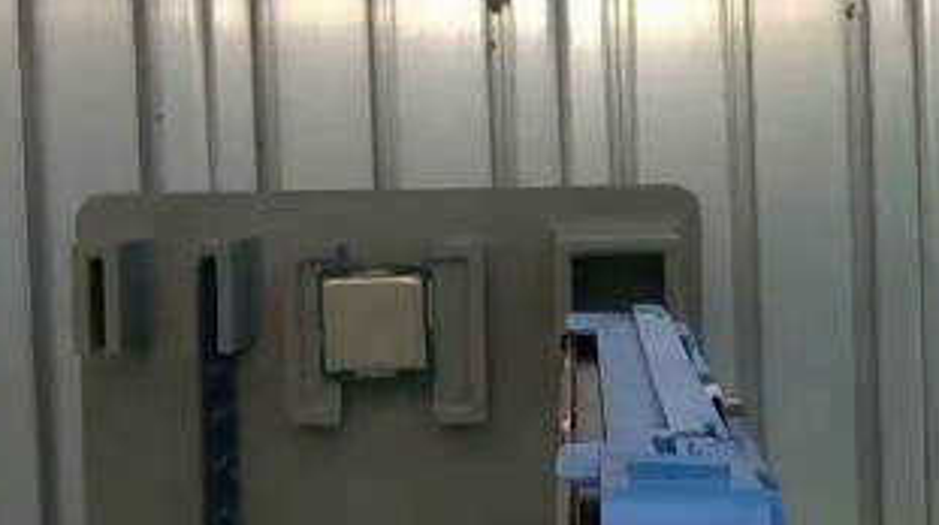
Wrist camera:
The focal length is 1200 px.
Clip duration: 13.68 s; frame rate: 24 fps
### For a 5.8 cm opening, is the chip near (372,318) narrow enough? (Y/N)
Y

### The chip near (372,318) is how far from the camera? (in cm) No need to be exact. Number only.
38

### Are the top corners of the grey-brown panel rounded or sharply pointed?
The top corners of the panel are rounded.

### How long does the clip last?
13.68 s

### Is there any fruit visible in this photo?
No, there is none.

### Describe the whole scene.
A grey-brown panel with several raised holders stands out against a ribbed, metallic-looking surface. A square, metal-topped chip sits between two brackets near the middle, and a dark strip extends down from a slot to its left. A plastic part is at the lower right, below a dark rectangular opening.

